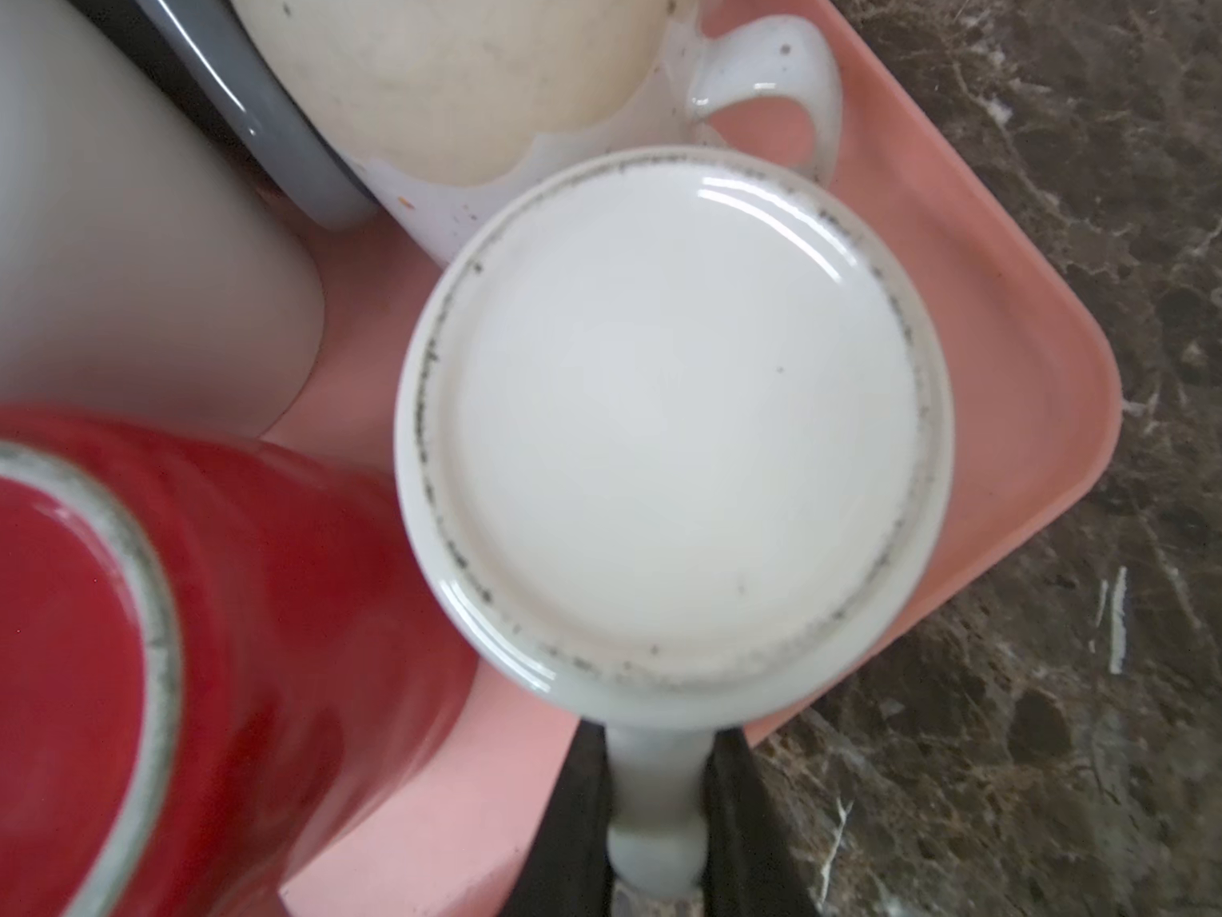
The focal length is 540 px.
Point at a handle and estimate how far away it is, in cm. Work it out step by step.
Pixel: (657, 822)
Endpoints: (613, 809), (702, 815)
Size in the image = √((702 − 613)² + (815 − 809)²) = 89 px
Physical size ≈ 1.2 cm
Distance from the camera = focal length × physical size ÷ size in the image = 540 × 1.2 ÷ 89 = 7.3 cm
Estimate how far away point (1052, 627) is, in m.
0.14
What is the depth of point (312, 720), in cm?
8.2
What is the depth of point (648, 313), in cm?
8.0
